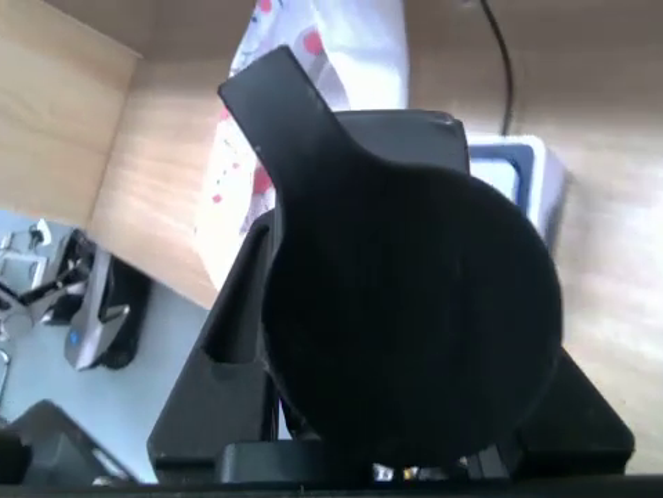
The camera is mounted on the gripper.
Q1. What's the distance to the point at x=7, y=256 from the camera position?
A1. Somewhere near 266.4 cm.

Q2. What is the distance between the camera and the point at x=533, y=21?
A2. The point at x=533, y=21 sits about 37.9 cm away.

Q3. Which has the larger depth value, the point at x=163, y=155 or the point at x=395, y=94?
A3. That's the point at x=163, y=155.

